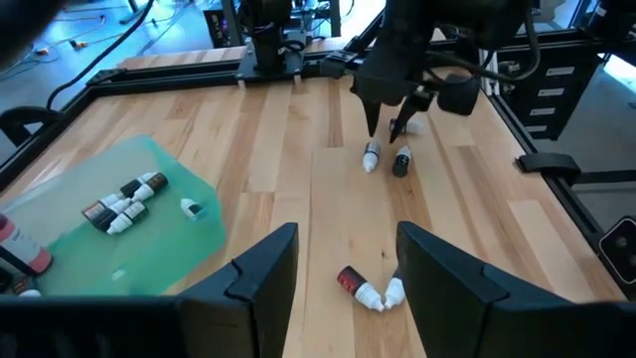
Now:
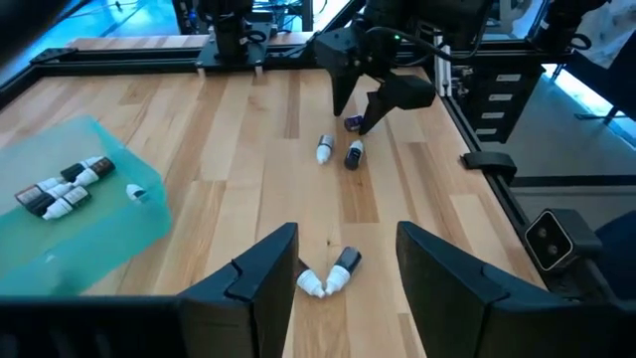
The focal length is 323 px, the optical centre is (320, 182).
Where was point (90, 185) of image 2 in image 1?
[147, 200]
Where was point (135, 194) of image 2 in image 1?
[190, 208]
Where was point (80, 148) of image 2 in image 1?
[137, 165]
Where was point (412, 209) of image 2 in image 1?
[468, 217]
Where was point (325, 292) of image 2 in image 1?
[385, 306]
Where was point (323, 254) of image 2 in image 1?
[379, 266]
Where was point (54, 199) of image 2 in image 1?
[116, 214]
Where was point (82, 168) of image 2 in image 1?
[139, 184]
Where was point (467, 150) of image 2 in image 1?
[522, 152]
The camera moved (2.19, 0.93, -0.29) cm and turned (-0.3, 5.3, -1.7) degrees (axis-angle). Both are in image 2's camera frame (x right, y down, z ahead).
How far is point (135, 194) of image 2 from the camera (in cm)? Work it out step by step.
Same point in image 1: (190, 208)
Lens distortion: small
Without the rotation = (190, 208) rotated by (0.3, -5.3, 1.7) degrees = (153, 203)
Shift in x = 153 - 135 = 18 px
Pixels from centre = 153 - 320 = -167 px
Depth = (focal length × move right - pixels from centre × move ahead) / shift = (323 × 2.19 - (-167) × (-0.29)) / 18 = (707.37 - 48.43) / 18 = 658.94 / 18 = 36.6 cm
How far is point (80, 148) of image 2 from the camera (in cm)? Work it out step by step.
Same point in image 1: (137, 165)
Lens distortion: small
Without the rotation = (137, 165) rotated by (0.3, -5.3, 1.7) degrees = (96, 156)
Shift in x = 96 - 80 = 16 px
Pixels from centre = 96 - 320 = -224 px
Depth = (focal length × move right - pixels from centre × move ahead) / shift = (323 × 2.19 - (-224) × (-0.29)) / 16 = (707.37 - 64.96) / 16 = 642.41 / 16 = 40.2 cm
